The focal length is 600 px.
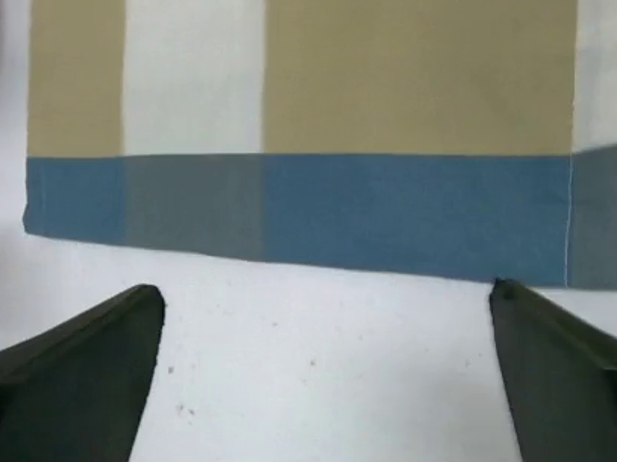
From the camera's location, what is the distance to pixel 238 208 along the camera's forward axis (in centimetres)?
37.5

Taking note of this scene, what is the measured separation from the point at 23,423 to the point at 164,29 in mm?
368

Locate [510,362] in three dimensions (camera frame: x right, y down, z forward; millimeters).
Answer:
(45, 30, 133)

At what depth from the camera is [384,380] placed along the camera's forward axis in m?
0.317

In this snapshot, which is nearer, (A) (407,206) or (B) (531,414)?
(B) (531,414)

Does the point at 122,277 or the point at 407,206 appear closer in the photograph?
the point at 407,206

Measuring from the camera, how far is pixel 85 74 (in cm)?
47.1

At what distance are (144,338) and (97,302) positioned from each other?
36.6 cm

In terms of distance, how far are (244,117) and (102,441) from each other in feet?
0.902

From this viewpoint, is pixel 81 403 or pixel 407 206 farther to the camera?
pixel 407 206

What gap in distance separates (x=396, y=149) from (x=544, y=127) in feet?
0.248

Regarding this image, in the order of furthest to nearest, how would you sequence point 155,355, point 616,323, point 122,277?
1. point 122,277
2. point 616,323
3. point 155,355

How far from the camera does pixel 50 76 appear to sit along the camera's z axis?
1.649 feet

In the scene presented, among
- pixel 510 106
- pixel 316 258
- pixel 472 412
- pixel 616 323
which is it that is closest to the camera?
pixel 616 323

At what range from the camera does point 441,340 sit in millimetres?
295

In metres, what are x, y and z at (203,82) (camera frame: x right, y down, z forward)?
(-0.067, -0.096, 0.390)

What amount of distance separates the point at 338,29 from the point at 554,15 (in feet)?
0.379

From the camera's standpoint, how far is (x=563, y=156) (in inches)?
9.89

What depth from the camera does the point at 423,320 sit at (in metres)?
0.300

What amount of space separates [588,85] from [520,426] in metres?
0.174

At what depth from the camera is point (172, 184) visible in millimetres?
413

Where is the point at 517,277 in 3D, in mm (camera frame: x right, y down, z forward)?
(95, 21, 267)

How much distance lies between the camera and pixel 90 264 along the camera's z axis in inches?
19.00
